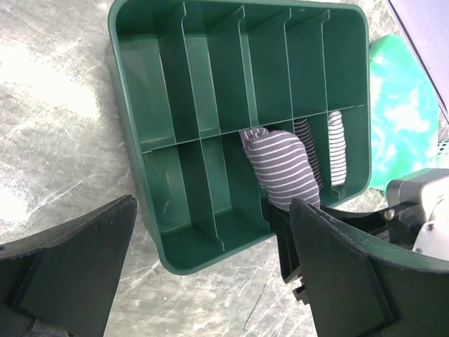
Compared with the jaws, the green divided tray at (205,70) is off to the left.
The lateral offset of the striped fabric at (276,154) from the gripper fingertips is 55 millimetres to the right.
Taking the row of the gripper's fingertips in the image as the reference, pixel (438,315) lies below it.
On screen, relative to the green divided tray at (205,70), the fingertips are lower.
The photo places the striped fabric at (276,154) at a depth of 259 millimetres.
